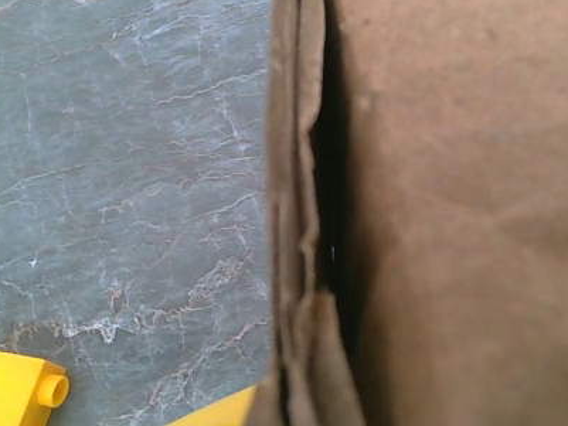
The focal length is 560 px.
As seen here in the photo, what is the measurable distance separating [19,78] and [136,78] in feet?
0.173

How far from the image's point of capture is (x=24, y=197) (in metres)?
0.225

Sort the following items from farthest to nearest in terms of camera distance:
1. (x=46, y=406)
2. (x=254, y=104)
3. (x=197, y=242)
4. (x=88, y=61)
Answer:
1. (x=88, y=61)
2. (x=254, y=104)
3. (x=197, y=242)
4. (x=46, y=406)

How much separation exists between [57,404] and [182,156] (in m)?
0.097

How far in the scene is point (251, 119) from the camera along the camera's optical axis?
23.0 cm

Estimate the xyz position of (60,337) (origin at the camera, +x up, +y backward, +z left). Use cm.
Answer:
(-4.2, -19.8, 7.5)

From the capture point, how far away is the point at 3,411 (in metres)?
0.174

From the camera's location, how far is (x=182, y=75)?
244mm

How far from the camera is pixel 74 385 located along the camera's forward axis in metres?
0.190

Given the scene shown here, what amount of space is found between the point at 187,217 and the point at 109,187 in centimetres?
3.5

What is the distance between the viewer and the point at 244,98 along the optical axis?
23.5 centimetres

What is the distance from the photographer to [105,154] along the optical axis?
22.9 centimetres

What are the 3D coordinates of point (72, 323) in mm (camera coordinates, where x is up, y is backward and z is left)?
(-38, -200, 72)

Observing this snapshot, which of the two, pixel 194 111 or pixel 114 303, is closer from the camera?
pixel 114 303

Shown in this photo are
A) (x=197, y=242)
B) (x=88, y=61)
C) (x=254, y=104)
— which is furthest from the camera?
(x=88, y=61)

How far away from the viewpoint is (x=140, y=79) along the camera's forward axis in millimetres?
245

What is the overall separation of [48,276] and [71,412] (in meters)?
0.049

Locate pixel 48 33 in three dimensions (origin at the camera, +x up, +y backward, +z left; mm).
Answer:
(83, -264, 108)

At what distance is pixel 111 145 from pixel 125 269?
55 mm

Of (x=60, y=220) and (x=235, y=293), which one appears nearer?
(x=235, y=293)

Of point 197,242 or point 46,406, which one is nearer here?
point 46,406

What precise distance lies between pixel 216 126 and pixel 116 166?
0.042 m

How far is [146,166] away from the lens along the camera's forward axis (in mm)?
225
